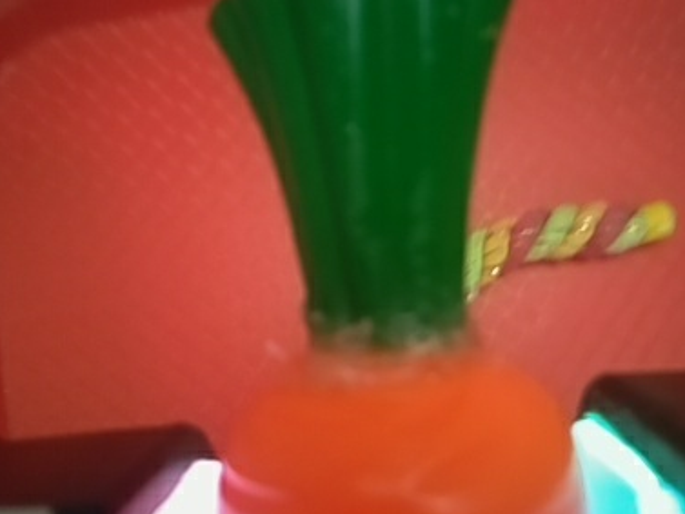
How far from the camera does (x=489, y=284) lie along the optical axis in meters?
0.20

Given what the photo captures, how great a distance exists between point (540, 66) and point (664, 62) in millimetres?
46

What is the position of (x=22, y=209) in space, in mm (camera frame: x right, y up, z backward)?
(-111, 16, -214)

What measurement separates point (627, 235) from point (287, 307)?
11.7 cm

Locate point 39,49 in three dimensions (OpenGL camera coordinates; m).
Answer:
(-0.109, 0.074, -0.219)

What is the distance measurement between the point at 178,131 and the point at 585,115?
14.4cm

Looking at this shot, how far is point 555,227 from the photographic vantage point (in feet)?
0.63

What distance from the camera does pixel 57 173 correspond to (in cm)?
21.5

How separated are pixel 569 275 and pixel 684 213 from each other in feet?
0.16

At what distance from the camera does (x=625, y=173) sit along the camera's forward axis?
0.664 ft

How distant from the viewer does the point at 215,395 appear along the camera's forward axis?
0.20 metres

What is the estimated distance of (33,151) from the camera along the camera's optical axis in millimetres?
216

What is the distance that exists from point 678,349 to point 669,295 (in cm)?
1.9

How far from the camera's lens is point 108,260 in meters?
0.21

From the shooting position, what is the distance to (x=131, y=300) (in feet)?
0.69

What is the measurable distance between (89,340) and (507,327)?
0.14 metres

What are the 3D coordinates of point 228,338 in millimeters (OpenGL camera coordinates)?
(-39, -28, -207)

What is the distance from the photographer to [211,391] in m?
0.21
